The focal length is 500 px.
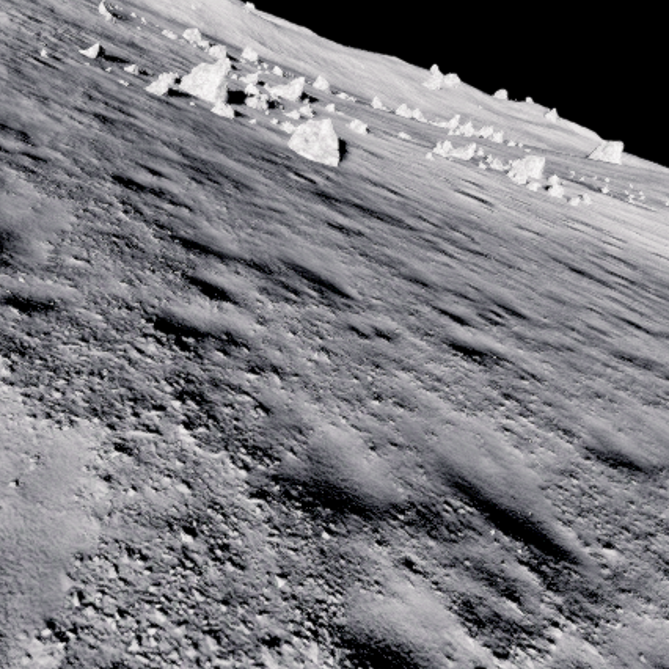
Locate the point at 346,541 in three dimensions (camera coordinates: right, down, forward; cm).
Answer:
(7, 140, 362)

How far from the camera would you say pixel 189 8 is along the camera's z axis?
71365mm

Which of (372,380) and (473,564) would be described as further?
(372,380)

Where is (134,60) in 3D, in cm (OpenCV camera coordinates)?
(-834, -1145, 1957)

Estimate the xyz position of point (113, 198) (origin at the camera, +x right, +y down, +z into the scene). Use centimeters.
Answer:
(-319, -198, 697)

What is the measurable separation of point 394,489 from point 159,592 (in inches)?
80.5

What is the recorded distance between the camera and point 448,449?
5039 millimetres

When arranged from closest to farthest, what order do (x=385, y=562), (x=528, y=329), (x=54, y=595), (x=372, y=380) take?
(x=54, y=595), (x=385, y=562), (x=372, y=380), (x=528, y=329)

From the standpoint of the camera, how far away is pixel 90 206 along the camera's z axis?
645cm

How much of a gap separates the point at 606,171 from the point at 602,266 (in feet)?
93.8

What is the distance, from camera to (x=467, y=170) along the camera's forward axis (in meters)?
24.5

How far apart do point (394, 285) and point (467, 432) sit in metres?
3.54

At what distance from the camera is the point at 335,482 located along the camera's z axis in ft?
13.3

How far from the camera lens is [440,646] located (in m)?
3.27

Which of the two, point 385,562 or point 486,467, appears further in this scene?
point 486,467

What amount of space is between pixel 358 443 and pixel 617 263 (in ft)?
54.1

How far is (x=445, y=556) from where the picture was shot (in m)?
3.88

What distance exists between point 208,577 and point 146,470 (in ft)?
2.71

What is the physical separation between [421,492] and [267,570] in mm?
1635

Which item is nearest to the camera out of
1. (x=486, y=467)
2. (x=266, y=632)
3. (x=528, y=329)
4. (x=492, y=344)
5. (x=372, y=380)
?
(x=266, y=632)

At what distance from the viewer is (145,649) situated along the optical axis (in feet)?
8.43

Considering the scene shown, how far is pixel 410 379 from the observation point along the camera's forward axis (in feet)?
19.5

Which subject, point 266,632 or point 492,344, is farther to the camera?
point 492,344
